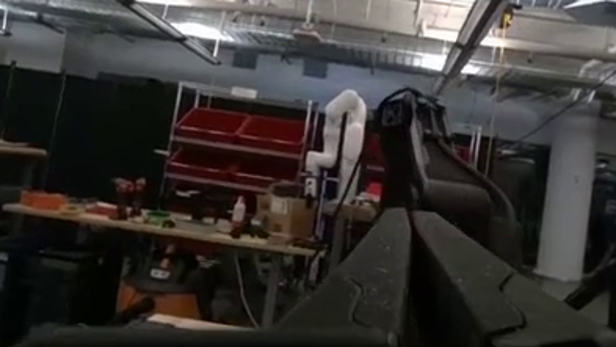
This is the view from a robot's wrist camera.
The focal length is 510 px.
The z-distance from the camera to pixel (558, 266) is 4.59 meters.
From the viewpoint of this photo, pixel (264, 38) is 4.93 meters away.
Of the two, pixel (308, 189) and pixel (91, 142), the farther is pixel (91, 142).
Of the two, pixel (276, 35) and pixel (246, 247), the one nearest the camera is pixel (246, 247).
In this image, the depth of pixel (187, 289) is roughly 2.92 meters.
